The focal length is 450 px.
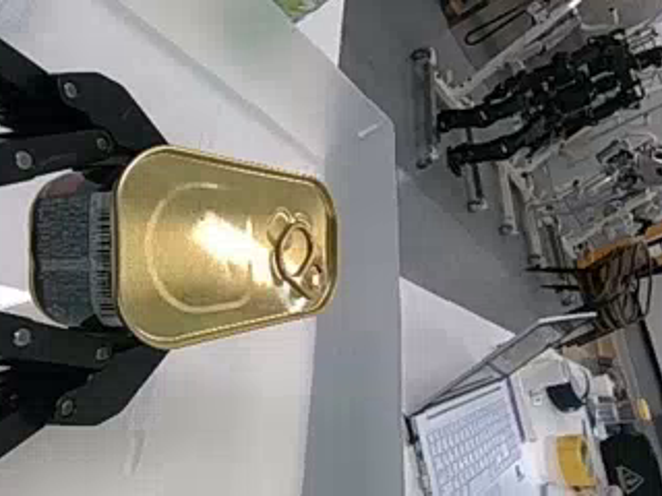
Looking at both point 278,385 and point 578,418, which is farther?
point 578,418

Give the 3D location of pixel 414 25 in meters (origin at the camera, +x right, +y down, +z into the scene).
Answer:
(0.670, -1.776, 3.520)

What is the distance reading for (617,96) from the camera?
2452 mm

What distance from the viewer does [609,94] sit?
2.556 meters

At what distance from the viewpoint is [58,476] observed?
0.219m

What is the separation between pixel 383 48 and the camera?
114.67 inches

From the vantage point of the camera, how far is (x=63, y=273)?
130mm

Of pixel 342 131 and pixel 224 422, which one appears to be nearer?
pixel 224 422

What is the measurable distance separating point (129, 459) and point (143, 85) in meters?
0.241

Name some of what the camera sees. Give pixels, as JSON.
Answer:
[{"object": "gold lid", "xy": [218, 249]}]

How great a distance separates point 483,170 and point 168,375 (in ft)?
11.942

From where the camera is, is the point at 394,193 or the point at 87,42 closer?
the point at 87,42

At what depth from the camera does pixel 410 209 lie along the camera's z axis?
2528 mm

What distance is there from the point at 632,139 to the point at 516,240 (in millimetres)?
1346

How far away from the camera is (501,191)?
3.701 meters

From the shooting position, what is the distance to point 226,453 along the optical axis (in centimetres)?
28.7

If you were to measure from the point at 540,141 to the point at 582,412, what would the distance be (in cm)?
197.3

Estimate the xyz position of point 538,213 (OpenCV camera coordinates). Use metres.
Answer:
(1.997, -0.329, 4.169)
